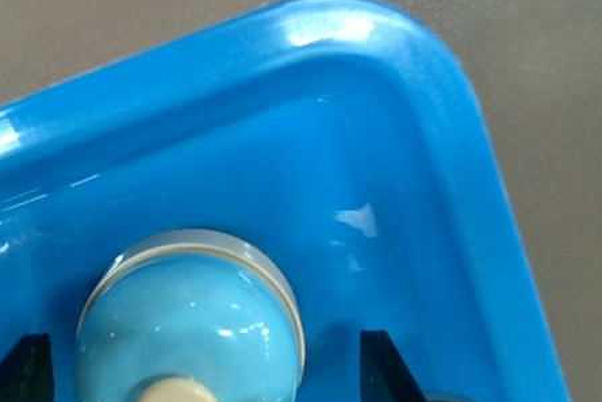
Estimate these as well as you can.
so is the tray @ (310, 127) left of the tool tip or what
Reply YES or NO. NO.
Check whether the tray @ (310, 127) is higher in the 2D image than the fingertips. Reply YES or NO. YES.
